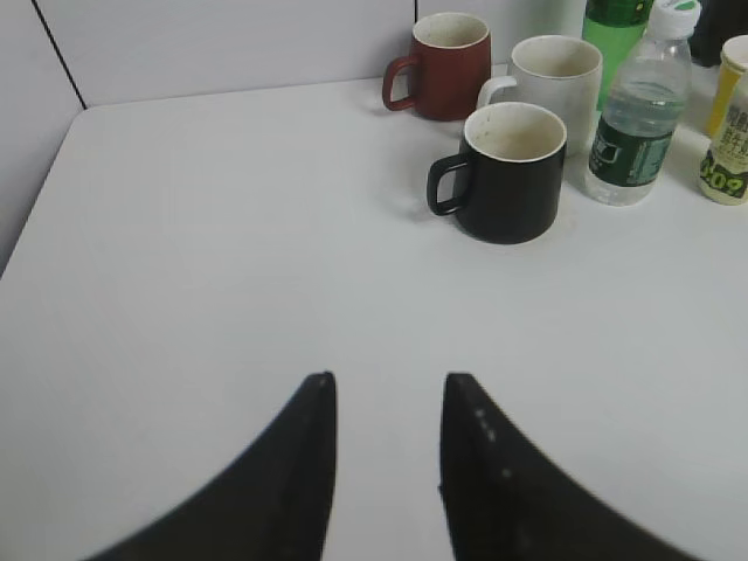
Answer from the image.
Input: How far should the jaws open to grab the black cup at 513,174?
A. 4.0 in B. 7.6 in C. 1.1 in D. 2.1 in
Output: A
